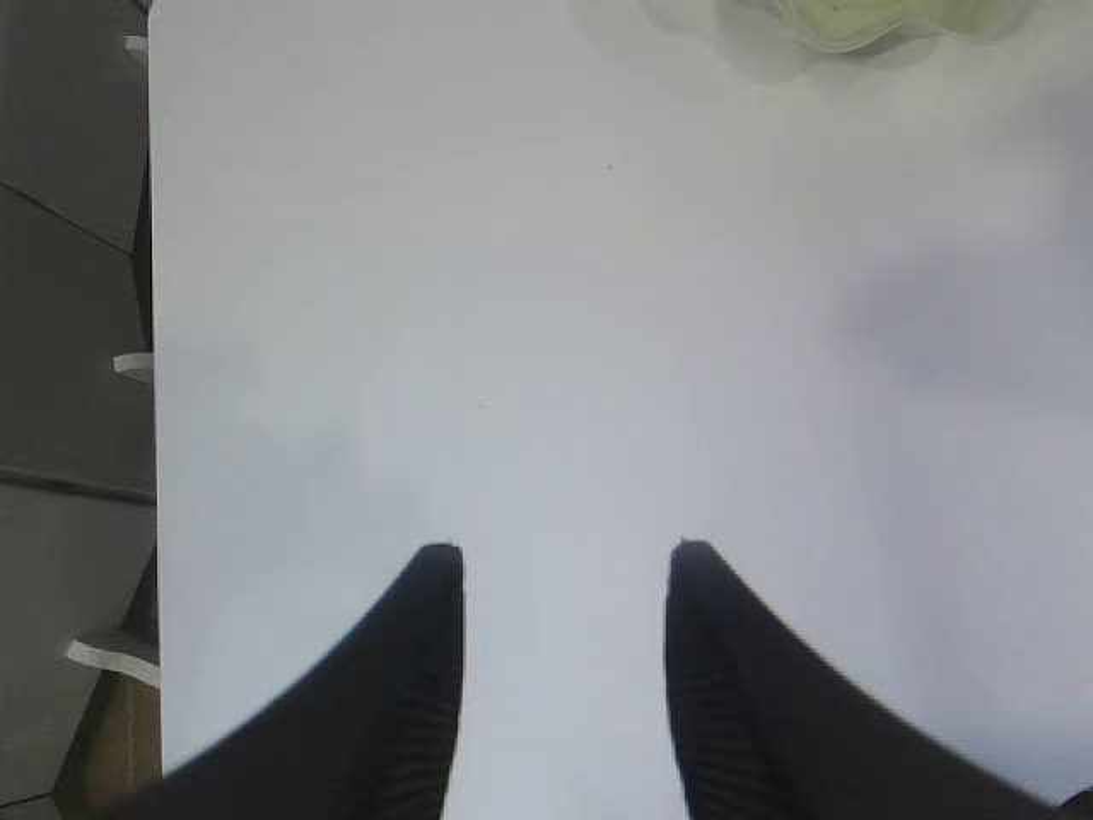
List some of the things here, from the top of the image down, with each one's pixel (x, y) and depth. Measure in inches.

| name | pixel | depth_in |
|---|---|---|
| gray drawer cabinet | [74, 99] | 49.9 |
| gray drawer cabinet | [69, 306] | 47.0 |
| gray drawer cabinet | [70, 566] | 44.1 |

